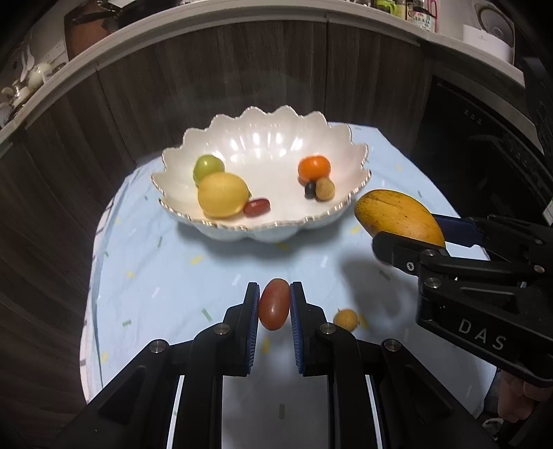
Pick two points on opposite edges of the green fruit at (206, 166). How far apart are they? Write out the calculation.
Real span ≈ 4.4 cm
Endpoints: (192, 175), (220, 159)
Span in the image = √((220 − 192)² + (175 − 159)²) = 32 px
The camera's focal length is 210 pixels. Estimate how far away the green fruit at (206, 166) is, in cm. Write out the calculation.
Depth = focal length × real span / span in the image = 210 × 4.4 / 32 = 28.9 cm
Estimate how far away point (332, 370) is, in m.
0.054
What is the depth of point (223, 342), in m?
0.068
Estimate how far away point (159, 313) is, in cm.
19.2
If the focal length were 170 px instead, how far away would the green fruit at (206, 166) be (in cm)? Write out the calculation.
Depth = focal length × real span / span in the image = 170 × 4.4 / 32 = 23.4 cm
